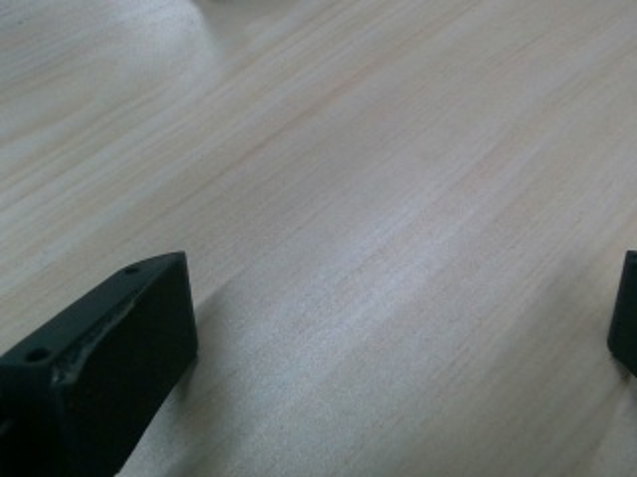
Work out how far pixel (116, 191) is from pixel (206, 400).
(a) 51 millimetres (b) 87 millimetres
(b) 87 millimetres
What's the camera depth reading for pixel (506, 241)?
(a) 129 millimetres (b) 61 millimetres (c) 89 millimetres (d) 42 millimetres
(a) 129 millimetres
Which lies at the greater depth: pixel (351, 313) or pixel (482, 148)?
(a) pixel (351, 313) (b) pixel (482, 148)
(b) pixel (482, 148)
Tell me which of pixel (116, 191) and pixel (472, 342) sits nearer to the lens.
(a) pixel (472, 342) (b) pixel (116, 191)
(a) pixel (472, 342)
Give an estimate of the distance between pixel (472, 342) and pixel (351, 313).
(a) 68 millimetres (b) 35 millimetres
(b) 35 millimetres
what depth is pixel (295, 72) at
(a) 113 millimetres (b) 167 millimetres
(b) 167 millimetres
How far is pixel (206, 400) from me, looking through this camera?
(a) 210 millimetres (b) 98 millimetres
(b) 98 millimetres
